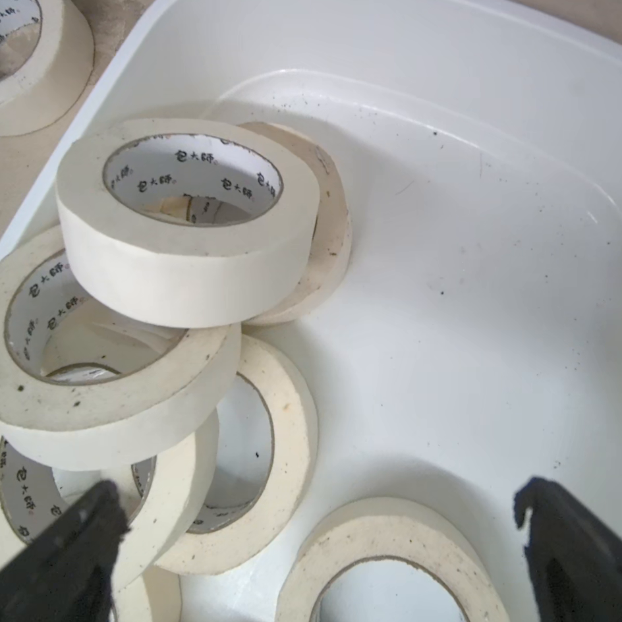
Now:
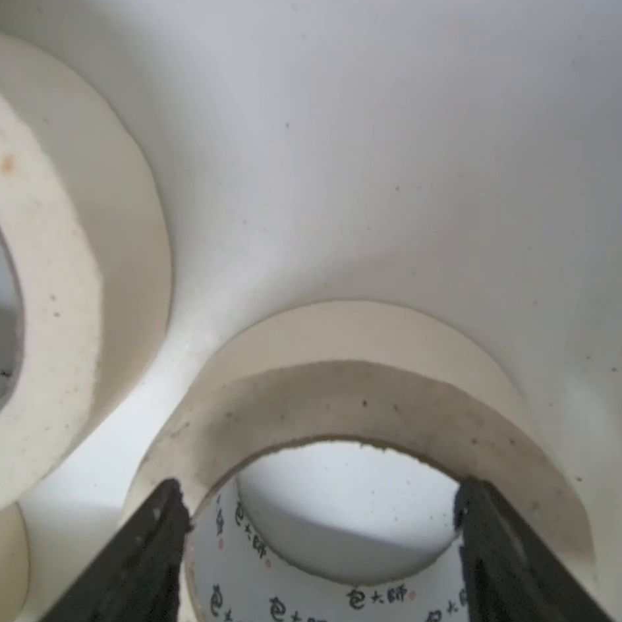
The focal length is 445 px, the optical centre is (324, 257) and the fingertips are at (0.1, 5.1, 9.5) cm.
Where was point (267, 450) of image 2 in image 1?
[366, 557]
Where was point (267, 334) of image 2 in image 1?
[365, 505]
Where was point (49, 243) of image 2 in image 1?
[292, 440]
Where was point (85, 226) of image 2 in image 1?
[308, 436]
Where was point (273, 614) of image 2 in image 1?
out of view
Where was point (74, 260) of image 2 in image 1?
[300, 449]
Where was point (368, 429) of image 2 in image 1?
[411, 555]
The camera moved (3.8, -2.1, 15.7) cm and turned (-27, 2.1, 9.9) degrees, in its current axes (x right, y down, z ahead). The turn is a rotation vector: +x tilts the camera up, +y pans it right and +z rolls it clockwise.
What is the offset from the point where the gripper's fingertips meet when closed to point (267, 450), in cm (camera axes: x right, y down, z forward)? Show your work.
Same point in image 1: (366, 557)
Lens distortion: small, but non-square pixels can throw off triangulation
Depth ≈ 9.9 cm
Right of the camera ≈ -1.3 cm
Down from the camera ≈ 4.0 cm
From the fingertips = (right, down, depth) - fingertips = (-1.3, 4.0, 9.9) - (0.1, 5.1, 9.5) = (-1.4, -1.1, 0.4) cm
Between the fingers? maybe
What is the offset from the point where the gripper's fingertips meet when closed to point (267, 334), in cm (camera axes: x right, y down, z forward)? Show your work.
Same point in image 1: (365, 505)
Lens distortion: small
Corrected for the turn = (365, 505) rotated by (27, -2.1, -9.9) degrees = (364, 266)
Shift in x = 364 - 267 = 97 px
Pixels from centre = 364 - 324 = 40 px
Depth = (focal length · move right - pixels from centre · move ahead) / shift = (445 · 3.8 - 40 · 15.7) / 97 = (1691 - 628) / 97 = 1063 / 97 = 11.0 cm
Right of the camera = (x - centre x) · depth / focal length = (267 - 324) · 11.0 / 445 = -1.4 cm
Down from the camera = (y - centre y) · depth / focal length = (334 - 257) · 11.0 / 445 = 1.9 cm
From the fingertips = (right, down, depth) - fingertips = (-1.4, 1.9, 11.0) - (0.1, 5.1, 9.5) = (-1.5, -3.2, 1.5) cm
Between the fingers? no
